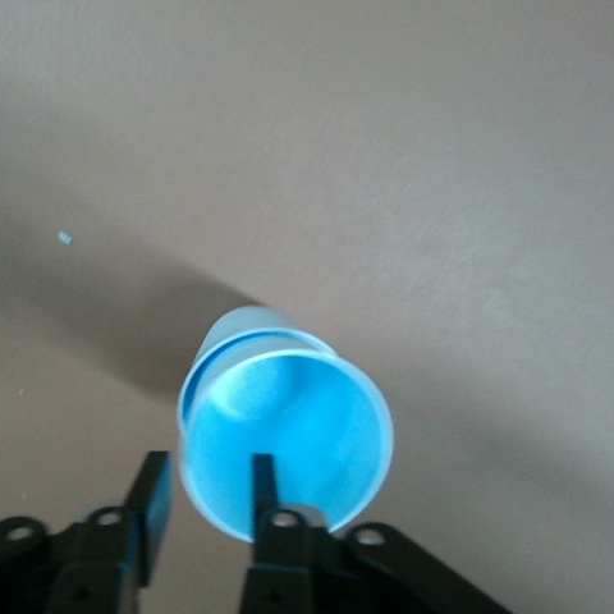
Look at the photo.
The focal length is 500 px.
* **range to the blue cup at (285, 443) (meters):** 0.26
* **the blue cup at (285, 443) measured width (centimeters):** 9
